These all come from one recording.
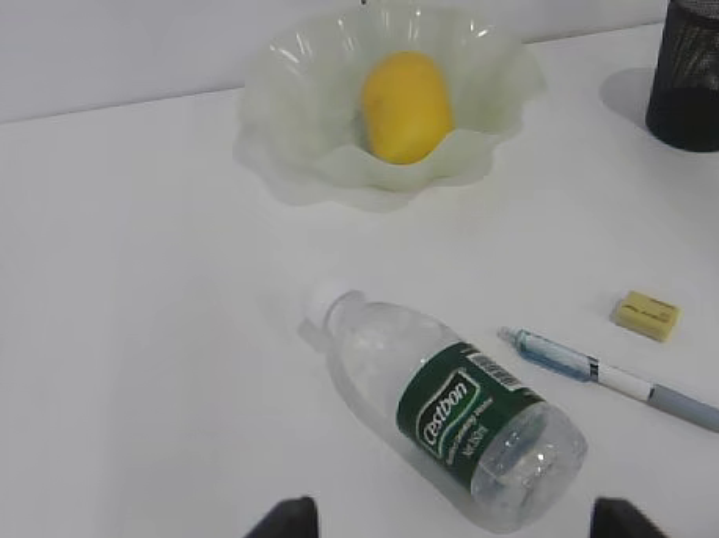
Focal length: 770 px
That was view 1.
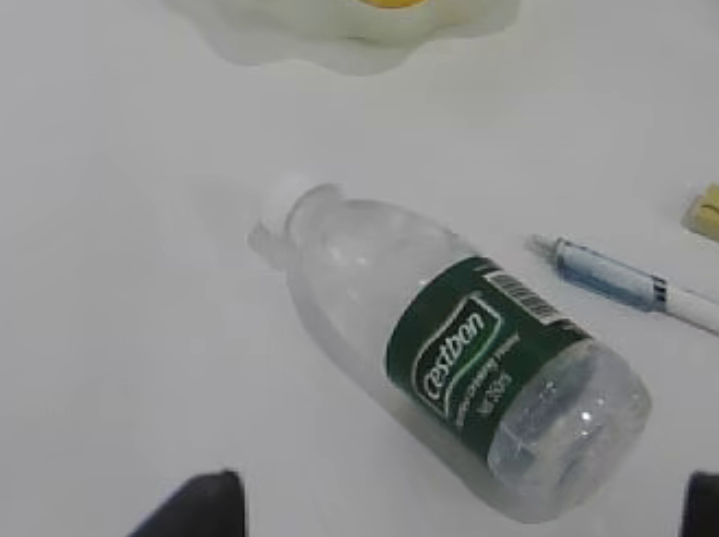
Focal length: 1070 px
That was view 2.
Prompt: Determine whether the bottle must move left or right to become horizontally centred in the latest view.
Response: left

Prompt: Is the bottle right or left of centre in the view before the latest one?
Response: right

